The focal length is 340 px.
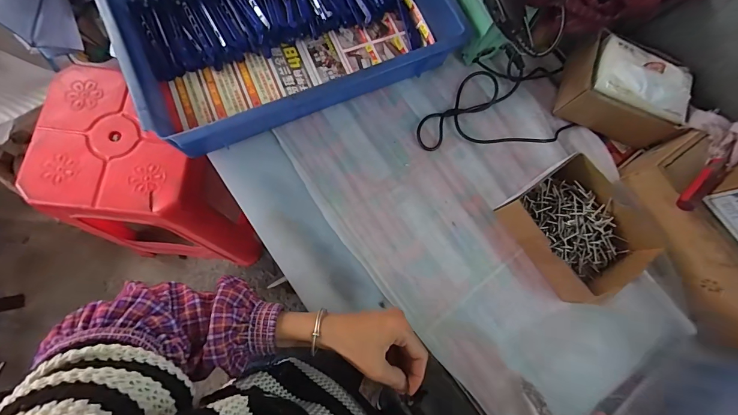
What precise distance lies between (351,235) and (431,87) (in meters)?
0.257

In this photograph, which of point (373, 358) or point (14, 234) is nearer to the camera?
point (373, 358)

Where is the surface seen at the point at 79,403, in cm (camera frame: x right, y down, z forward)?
(-15.9, 10.8, 18.7)

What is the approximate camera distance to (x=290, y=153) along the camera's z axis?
466mm

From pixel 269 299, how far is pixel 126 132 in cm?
58.5

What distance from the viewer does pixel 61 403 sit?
183 mm

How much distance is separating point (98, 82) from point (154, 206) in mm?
268

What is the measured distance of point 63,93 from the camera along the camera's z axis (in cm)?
60.7

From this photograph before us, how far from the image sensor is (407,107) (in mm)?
501

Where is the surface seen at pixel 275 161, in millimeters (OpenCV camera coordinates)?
(-128, -62, 461)

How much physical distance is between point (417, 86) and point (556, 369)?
46.3 centimetres

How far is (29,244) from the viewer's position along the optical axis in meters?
0.969

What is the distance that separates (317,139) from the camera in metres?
0.480

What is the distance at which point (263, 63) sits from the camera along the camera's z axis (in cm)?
49.2

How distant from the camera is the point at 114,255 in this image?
971 millimetres

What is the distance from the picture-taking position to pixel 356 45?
51.7 cm

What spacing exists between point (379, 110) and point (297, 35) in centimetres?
16.4

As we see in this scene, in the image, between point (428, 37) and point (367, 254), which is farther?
point (428, 37)

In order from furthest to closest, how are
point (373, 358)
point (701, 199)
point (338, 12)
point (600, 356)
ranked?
point (338, 12)
point (600, 356)
point (701, 199)
point (373, 358)

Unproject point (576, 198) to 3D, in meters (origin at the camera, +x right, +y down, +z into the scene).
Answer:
(0.273, -0.012, 0.446)

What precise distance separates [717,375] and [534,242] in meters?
0.260

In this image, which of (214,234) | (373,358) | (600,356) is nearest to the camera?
(373,358)

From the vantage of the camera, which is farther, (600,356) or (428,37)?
(428,37)
